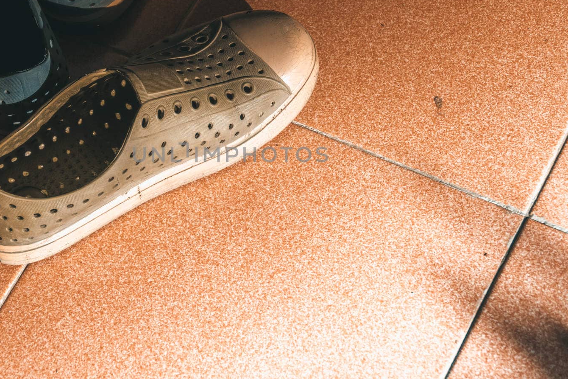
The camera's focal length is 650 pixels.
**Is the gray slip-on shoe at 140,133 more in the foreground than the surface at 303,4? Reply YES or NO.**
YES.

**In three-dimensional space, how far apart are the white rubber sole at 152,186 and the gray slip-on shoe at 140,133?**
The Euclidean distance from the white rubber sole at 152,186 to the gray slip-on shoe at 140,133 measures 5.9 cm.

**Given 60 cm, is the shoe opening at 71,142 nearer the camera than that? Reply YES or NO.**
YES.

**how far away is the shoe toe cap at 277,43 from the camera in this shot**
The shoe toe cap at 277,43 has a depth from the camera of 46.9 cm.

